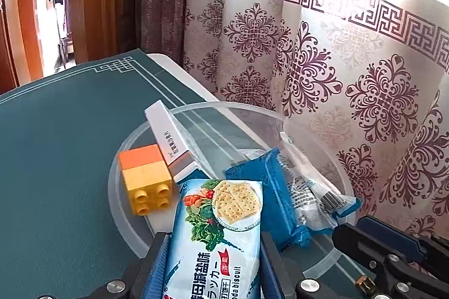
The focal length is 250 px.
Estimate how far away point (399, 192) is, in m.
0.218
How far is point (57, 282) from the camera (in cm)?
16.0
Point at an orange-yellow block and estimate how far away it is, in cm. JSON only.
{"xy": [146, 176], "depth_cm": 16.8}
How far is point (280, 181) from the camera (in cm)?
20.4
